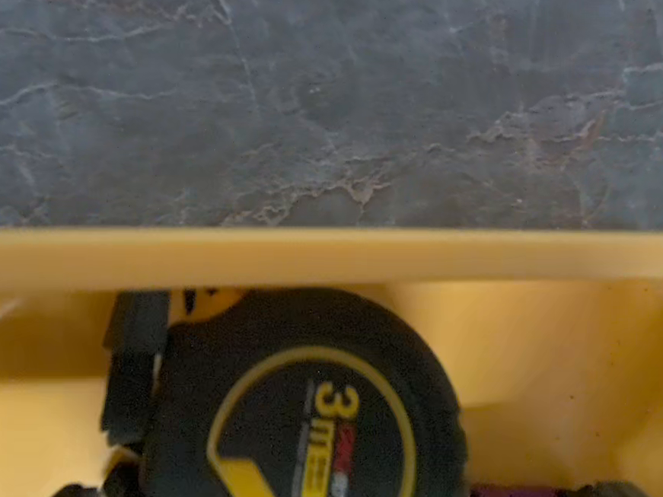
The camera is 12.3 centimetres above the table.
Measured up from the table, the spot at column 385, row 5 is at 0.0 centimetres.
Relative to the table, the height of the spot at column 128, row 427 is 2.5 centimetres.
